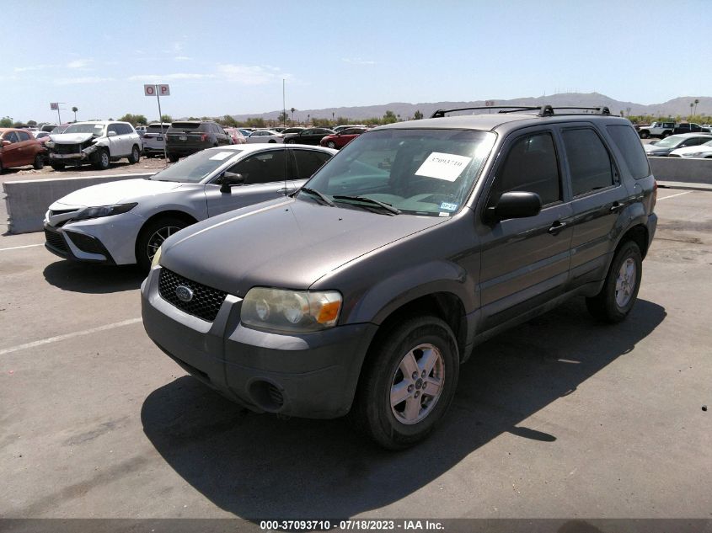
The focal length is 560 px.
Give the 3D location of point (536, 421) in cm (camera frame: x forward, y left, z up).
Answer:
(351, -112, -96)

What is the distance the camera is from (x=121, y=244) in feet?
20.8

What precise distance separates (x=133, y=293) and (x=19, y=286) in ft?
4.56

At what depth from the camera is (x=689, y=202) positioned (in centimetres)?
1336

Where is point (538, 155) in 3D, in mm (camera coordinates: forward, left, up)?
(3998, -1288, 787)

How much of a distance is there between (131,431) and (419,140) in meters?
2.69

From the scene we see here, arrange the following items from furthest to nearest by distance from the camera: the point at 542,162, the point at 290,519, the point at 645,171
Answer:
the point at 645,171
the point at 542,162
the point at 290,519

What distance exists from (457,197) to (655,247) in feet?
21.2

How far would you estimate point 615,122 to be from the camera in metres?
5.07

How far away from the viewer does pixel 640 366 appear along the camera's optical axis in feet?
14.2

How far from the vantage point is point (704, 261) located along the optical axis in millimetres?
7715

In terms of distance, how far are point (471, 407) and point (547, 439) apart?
0.54 m

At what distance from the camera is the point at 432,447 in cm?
324

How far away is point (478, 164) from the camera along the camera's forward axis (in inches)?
142

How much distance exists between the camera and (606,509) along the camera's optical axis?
272 centimetres

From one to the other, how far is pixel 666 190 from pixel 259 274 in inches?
626

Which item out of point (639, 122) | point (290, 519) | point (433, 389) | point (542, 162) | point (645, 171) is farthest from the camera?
point (639, 122)

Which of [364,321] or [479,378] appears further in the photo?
[479,378]

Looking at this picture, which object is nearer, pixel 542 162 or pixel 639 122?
pixel 542 162

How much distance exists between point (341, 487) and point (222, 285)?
47.4 inches

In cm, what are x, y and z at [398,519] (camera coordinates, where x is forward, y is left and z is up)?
(264, -20, -119)

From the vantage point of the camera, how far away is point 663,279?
6.82m

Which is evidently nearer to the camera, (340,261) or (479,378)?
(340,261)
